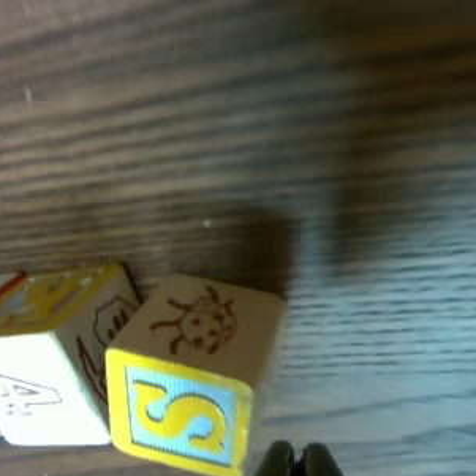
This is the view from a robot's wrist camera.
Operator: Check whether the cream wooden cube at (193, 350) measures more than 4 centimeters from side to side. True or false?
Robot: False.
